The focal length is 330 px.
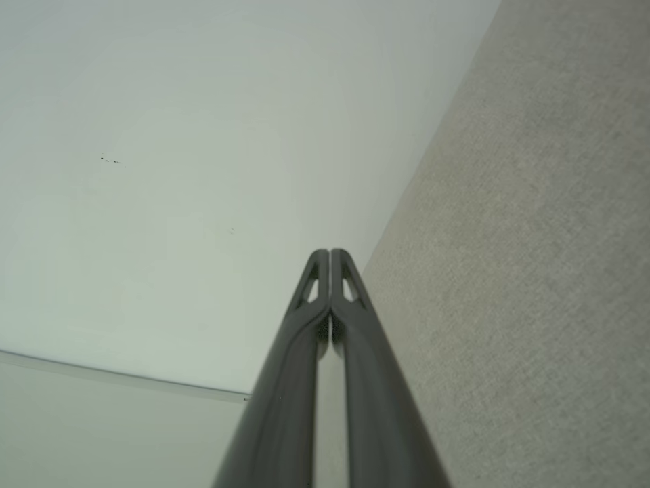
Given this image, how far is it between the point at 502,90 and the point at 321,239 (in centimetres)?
50.1

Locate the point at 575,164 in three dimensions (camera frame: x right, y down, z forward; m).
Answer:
(0.139, -0.044, 0.179)

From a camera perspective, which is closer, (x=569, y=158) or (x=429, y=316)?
(x=569, y=158)

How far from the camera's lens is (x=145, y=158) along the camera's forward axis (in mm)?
626

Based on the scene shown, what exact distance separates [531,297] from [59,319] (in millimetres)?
1097

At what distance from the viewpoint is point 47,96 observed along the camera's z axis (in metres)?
0.561

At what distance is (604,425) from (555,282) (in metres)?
0.069

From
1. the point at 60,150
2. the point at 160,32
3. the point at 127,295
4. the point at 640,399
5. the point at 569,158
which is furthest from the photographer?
the point at 127,295

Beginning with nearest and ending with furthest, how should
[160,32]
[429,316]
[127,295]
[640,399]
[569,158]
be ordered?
[640,399] < [569,158] < [429,316] < [160,32] < [127,295]

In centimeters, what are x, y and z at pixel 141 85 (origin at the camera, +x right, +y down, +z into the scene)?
(-31.0, -26.9, 55.0)

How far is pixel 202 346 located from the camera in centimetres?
95.3

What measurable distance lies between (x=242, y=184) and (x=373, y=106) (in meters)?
0.287

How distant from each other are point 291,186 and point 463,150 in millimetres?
406

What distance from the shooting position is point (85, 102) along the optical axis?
1.859ft

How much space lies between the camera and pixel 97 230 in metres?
0.723

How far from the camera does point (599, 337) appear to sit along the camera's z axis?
5.79 inches

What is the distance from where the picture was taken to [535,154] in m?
0.210

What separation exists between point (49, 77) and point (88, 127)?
0.308 feet

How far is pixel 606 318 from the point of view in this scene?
0.481 feet

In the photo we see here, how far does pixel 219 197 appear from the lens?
0.673m

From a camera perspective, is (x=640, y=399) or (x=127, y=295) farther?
(x=127, y=295)

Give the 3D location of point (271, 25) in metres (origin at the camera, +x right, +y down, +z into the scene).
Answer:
(-0.083, -0.336, 0.498)
